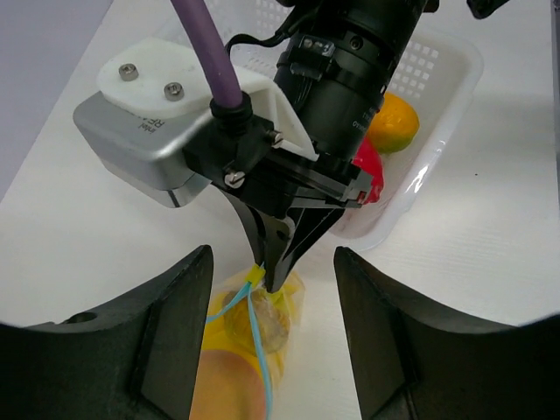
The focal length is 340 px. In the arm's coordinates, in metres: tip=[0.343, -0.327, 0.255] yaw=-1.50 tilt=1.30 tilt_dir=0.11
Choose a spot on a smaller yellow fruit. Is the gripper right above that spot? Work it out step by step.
Smaller yellow fruit: pixel (394, 129)
Going straight down, the gripper lands at: (307, 323)
Gap right in the picture ≈ 0.102 m
Gap up in the picture ≈ 0.190 m
Picture right, in the arm's axes = (cos(yaw), sin(yaw)) = (cos(-1.50), sin(-1.50)) = (0.071, -0.997)
Picture up, in the arm's axes = (-sin(yaw), cos(yaw)) = (0.997, 0.071)
Move = gap right × picture right + gap up × picture up = 0.102 × (0.071, -0.997) + 0.190 × (0.997, 0.071) = (0.197, -0.088) m
New position = tip + move = (0.343, -0.327) + (0.197, -0.088) = (0.540, -0.415) m
Distance to move = √(0.197² + (-0.088)²) = 0.216 m
Lined up (within 0.02 m)? 0.216 ≥ 0.02, so no
